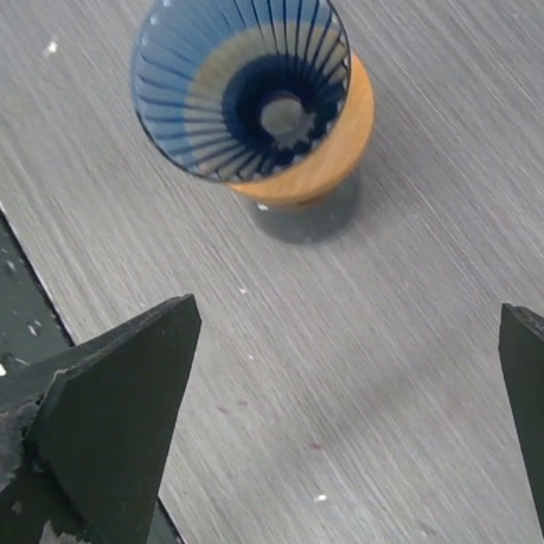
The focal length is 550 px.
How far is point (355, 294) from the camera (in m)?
0.408
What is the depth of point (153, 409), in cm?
12.1
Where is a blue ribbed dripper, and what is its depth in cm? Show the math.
Position in the image: (244, 71)
Opposite edges: (141, 28), (372, 126)
Apparent size = sqrt((372 - 141)^2 + (126 - 28)^2) = 251 px
Real size: about 11.7 cm
Distance = focal length * real size / apparent size = 550 * 11.7 / 251 = 25.6 cm
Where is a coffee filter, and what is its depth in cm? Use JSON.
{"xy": [212, 84], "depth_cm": 26.7}
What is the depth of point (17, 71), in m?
0.454
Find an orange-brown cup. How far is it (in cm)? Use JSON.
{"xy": [327, 157], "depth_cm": 27.8}
